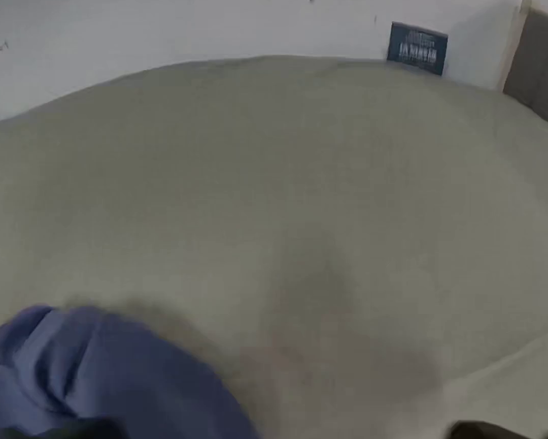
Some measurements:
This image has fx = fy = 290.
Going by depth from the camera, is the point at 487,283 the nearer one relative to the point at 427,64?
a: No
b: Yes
b
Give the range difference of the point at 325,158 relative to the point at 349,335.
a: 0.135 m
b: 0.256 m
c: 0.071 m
a
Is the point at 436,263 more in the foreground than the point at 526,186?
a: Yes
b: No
a
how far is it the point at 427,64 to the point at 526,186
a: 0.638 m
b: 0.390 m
a
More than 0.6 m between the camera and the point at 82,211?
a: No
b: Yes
a
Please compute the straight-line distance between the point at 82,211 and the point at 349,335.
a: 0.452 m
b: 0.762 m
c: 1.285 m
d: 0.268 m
d
